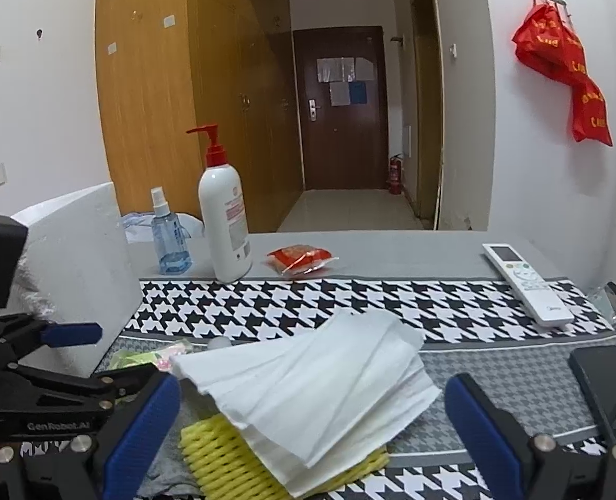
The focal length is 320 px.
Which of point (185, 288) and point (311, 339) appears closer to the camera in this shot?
point (311, 339)

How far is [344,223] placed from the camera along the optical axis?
278.9 cm

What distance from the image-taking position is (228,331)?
1.021 feet

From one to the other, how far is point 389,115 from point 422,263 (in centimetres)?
354.7

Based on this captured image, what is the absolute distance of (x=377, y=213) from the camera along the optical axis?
3.01 meters

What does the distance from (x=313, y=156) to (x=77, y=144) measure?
2.91 metres

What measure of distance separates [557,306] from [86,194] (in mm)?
512

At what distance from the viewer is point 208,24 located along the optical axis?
1.31 metres

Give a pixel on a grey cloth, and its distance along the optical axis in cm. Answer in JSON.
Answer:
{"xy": [165, 471], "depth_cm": 14.9}

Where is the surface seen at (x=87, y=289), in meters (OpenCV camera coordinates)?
(-0.222, 0.034, 0.265)

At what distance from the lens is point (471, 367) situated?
0.769 feet

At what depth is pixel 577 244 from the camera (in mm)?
1140

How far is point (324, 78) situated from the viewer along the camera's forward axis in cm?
339.2

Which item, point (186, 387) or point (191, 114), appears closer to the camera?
point (186, 387)

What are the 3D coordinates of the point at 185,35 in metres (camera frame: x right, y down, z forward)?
(-0.554, -0.997, 1.148)

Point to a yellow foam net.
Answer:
(238, 471)

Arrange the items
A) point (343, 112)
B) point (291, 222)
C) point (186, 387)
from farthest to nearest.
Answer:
point (343, 112) → point (291, 222) → point (186, 387)

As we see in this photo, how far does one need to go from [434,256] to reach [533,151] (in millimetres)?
1060

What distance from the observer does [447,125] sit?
1.71 metres
